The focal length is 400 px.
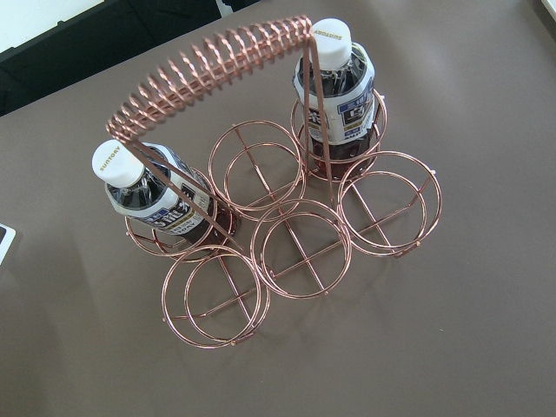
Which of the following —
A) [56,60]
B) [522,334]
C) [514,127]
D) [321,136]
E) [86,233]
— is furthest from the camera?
[56,60]

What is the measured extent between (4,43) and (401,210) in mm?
582

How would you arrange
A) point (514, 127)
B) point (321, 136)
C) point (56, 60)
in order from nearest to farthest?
point (321, 136) → point (514, 127) → point (56, 60)

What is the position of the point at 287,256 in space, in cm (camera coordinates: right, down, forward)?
(1.1, 5.3, 46.2)

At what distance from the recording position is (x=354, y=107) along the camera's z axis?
317mm

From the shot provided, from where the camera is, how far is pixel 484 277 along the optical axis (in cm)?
43.3

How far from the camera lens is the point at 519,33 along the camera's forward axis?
0.489 m

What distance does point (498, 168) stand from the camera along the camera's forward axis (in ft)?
1.498

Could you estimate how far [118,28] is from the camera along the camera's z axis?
54.5 cm

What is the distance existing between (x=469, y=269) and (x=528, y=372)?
0.377 feet

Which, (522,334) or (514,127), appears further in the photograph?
(514,127)

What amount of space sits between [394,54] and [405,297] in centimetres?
29.5

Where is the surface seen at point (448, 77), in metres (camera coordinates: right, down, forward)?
(0.205, -0.161, 0.487)

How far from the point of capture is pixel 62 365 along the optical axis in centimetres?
46.4

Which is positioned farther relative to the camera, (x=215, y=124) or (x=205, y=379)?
(x=215, y=124)

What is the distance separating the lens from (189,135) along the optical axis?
51.1cm

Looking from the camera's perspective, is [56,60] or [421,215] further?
[56,60]

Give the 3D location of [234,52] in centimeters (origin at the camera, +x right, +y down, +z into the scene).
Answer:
(-1.7, -6.2, 15.7)

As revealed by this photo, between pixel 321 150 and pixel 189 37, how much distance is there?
0.275 metres

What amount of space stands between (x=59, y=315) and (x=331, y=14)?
504 mm

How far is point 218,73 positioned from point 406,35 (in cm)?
42.3

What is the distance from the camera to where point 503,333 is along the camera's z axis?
0.419 meters

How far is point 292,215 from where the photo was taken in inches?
18.37
